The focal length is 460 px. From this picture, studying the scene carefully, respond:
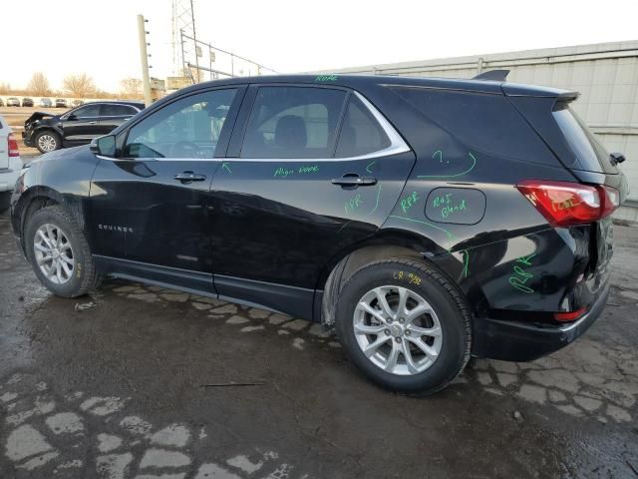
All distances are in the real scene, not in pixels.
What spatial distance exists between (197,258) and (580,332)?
7.65ft

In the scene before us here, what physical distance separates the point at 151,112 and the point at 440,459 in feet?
9.69

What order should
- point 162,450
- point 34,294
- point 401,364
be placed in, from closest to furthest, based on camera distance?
point 162,450 → point 401,364 → point 34,294

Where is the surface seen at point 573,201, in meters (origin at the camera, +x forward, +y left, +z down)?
(2.12, -1.17, -0.18)

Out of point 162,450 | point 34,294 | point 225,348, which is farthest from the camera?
point 34,294

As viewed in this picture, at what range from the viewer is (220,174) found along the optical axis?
298 centimetres

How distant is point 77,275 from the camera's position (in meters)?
3.74

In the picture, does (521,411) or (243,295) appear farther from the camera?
(243,295)

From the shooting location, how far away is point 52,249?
3844mm

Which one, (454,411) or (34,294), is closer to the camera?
(454,411)

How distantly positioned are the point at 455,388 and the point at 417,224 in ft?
3.40

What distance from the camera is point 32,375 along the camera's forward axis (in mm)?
2762

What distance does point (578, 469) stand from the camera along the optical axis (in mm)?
2074

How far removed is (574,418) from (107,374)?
2.65m

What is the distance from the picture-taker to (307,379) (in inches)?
109

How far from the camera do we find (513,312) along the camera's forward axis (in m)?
2.26

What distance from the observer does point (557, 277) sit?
7.07ft

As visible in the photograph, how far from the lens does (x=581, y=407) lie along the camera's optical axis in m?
2.53

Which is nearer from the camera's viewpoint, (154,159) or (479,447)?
(479,447)

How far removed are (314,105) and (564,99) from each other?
1.37 metres

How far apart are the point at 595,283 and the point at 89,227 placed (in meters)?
3.48

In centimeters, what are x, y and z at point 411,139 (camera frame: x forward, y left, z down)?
(248, -50, -54)

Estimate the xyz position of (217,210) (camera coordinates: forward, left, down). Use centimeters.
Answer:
(297, 65, -19)
